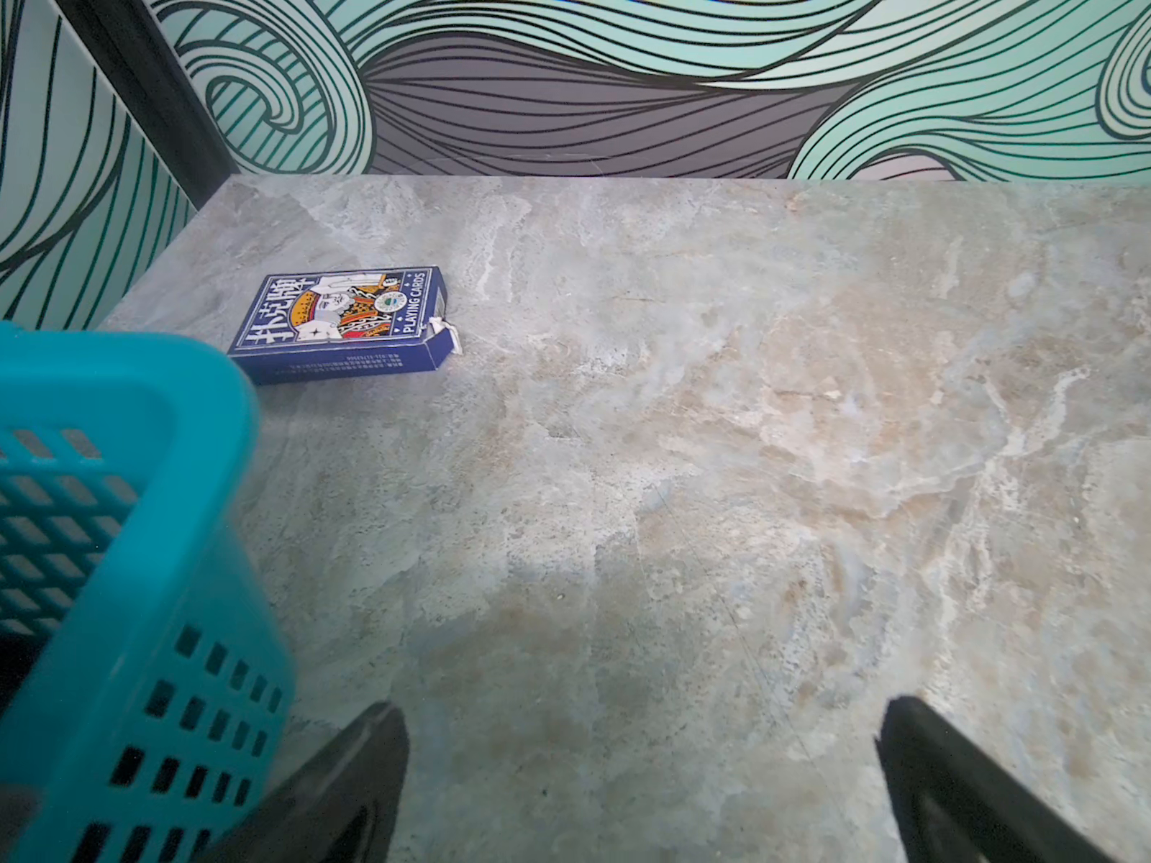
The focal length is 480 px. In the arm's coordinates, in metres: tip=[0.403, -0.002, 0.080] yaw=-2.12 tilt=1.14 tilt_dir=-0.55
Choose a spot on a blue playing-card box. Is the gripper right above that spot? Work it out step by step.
Blue playing-card box: pixel (343, 317)
Going straight down, the gripper lands at: (641, 758)
Error right in the image ~ -0.148 m
Error up in the image ~ 0.169 m
Image right, in the arm's axes = (cos(yaw), sin(yaw)) = (cos(-2.12), sin(-2.12)) = (-0.522, -0.853)
Image up, in the arm's axes = (-sin(yaw), cos(yaw)) = (0.853, -0.522)
Move = error right * image right + error up * image up = -0.148 * (-0.522, -0.853) + 0.169 * (0.853, -0.522) = (0.221, 0.038) m
Target = tip + move = (0.403, -0.002) + (0.221, 0.038) = (0.624, 0.036) m
Length of the move = sqrt(0.221**2 + 0.038**2) = 0.224 m
Lined up (within 0.02 m)? 0.224 >= 0.02, so no
